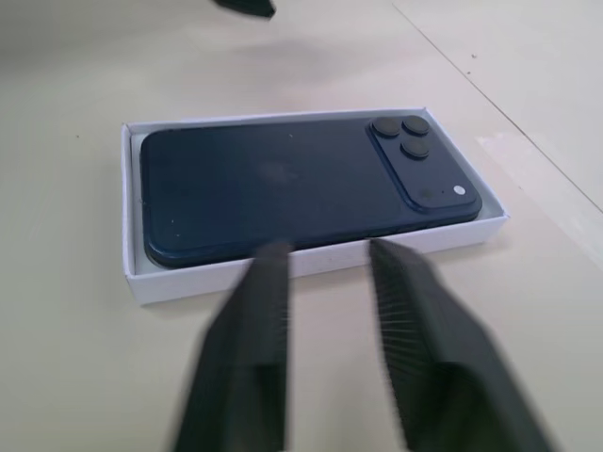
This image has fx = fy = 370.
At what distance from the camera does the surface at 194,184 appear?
Looks like 158 millimeters.
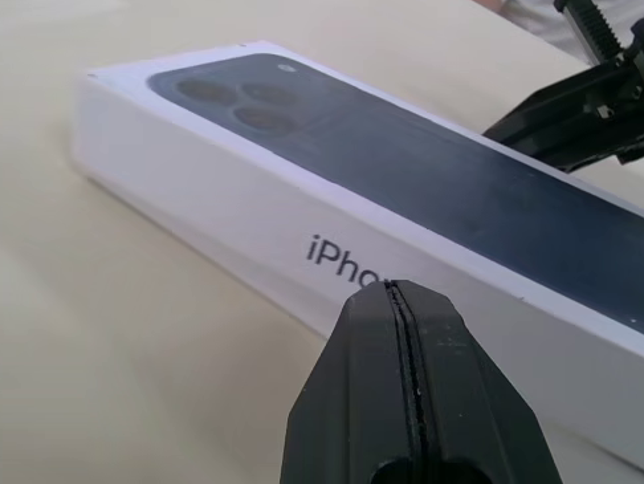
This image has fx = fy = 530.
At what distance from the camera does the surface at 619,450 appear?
Looks like 113 millimeters.
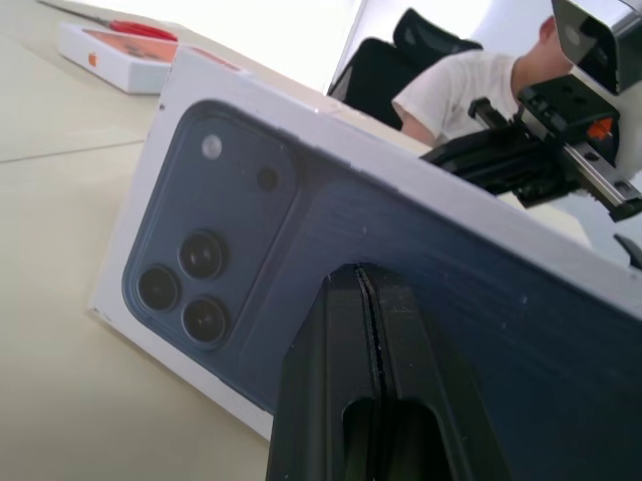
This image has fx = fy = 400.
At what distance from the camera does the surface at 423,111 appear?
Looks like 887 millimeters.
